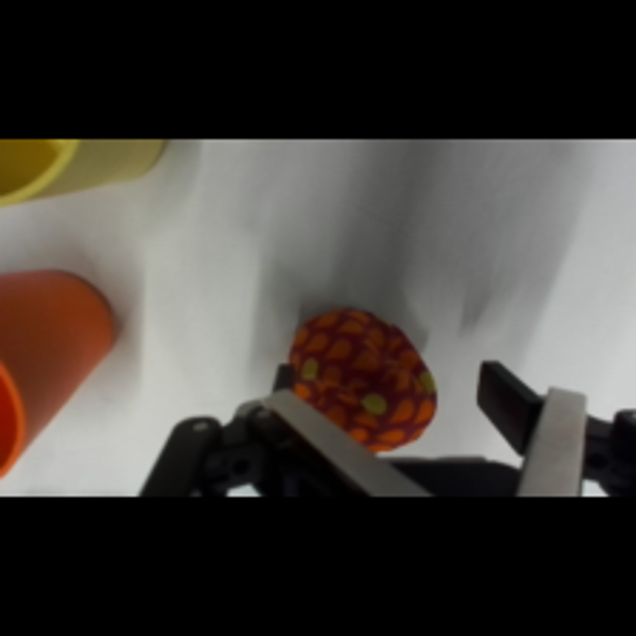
Measured from the camera, the red ball at [362, 376] is fourteen centimetres away.
From the lens, the yellow dish at [63, 166] is about nine centimetres away.
The z-distance from the camera to the orange cup at [44, 353] is twelve centimetres.
Looking through the camera, point [151, 180] is about sixteen centimetres away.
The orange cup at [44, 353] lies at a distance from the yellow dish at [63, 166] of about seven centimetres.
The camera's distance to point [540, 344] comes out to nineteen centimetres.
Point [336, 282] appears at a camera distance of eighteen centimetres.
